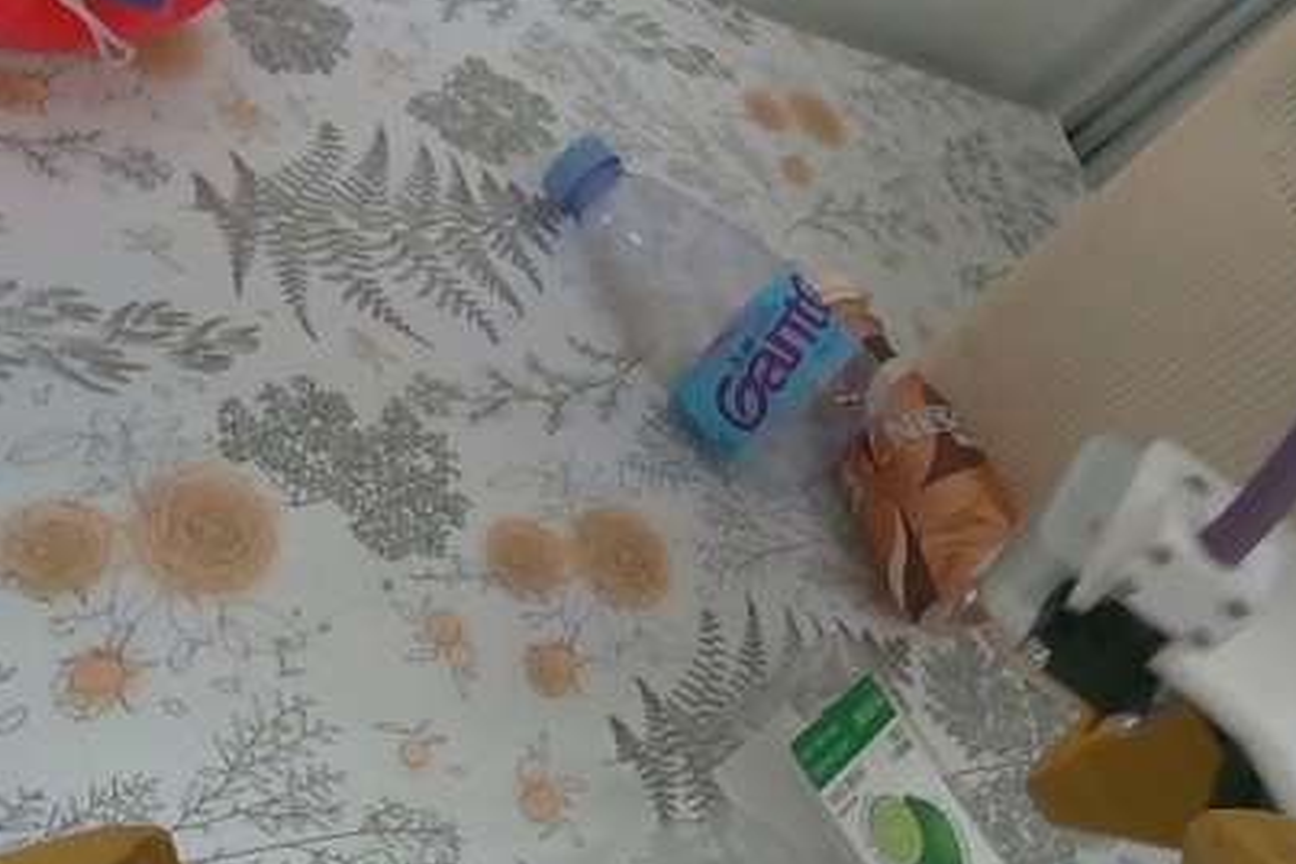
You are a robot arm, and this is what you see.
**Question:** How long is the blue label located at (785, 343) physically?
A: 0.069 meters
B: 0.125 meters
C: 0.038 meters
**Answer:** A

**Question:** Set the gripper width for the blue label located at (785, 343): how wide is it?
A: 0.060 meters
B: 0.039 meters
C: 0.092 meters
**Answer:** B

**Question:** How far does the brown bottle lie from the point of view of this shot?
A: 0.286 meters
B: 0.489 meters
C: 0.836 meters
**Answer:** B

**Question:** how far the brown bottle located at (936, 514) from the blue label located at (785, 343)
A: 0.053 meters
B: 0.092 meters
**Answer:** B

